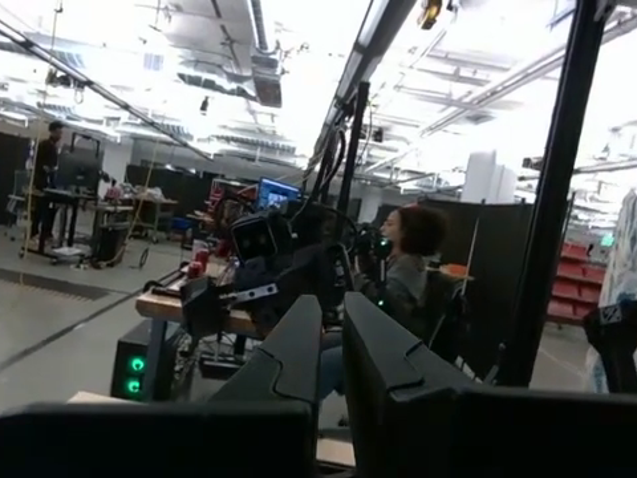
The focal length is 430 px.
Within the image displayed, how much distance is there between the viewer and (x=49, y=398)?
7.834 ft

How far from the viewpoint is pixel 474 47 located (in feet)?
12.859

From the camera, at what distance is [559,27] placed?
345.5cm

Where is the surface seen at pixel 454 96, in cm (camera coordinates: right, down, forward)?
(145.0, -153.6, 475.8)

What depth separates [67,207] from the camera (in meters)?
5.382

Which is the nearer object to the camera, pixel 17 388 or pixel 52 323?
pixel 17 388

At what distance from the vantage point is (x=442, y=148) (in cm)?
517.9

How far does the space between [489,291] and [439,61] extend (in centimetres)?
222.9

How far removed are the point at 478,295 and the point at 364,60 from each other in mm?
2226

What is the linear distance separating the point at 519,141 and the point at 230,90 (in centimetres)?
336.9

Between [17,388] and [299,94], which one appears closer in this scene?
[17,388]

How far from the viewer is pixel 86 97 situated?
519.3cm

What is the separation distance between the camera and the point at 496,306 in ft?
11.785

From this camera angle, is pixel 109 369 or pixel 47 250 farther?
pixel 47 250

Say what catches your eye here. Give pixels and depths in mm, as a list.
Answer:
- person (405,272): 1980 mm

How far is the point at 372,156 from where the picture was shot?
5.276m

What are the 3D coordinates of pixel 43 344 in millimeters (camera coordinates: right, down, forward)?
(-2074, 795, 3046)

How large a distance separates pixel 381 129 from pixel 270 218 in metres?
4.932
